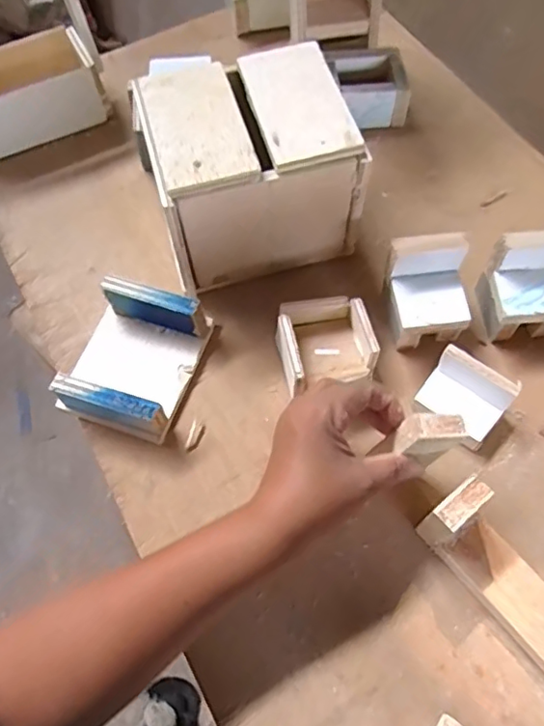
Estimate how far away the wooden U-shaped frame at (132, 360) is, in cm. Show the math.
Edge pixels: (165, 291), (102, 425)
Actual span ≈ 12.4 cm
Apparent span = √((165 - 102)² + (425 - 291)²) = 148 px
Focal length ≈ 580 px
Depth = focal length × actual span / apparent span = 580 × 12.4 / 148 = 48.6 cm
